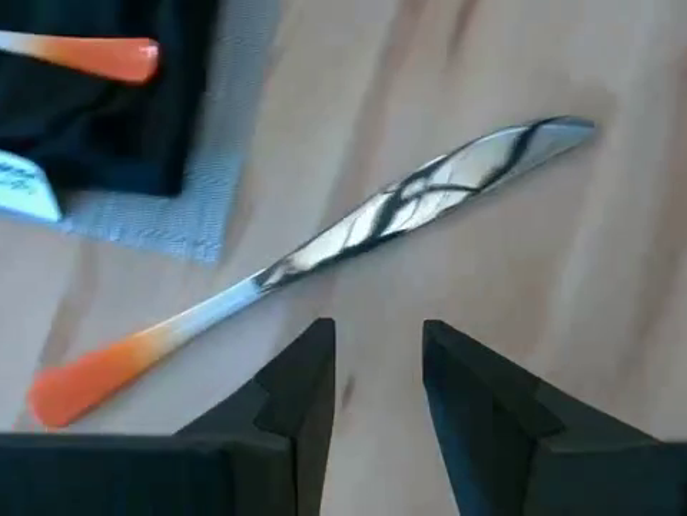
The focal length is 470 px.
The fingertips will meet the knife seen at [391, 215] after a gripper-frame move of one centimetre right, one centimetre up and six centimetres forward.
